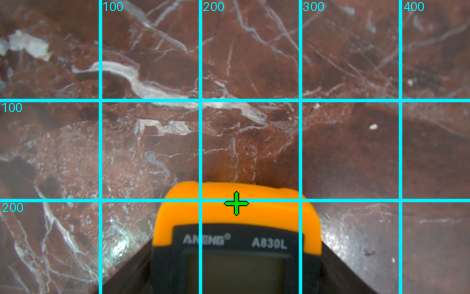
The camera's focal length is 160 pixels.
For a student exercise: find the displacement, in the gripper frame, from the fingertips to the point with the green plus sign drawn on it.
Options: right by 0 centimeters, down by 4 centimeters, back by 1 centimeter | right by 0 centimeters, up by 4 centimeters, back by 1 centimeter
right by 0 centimeters, up by 4 centimeters, back by 1 centimeter

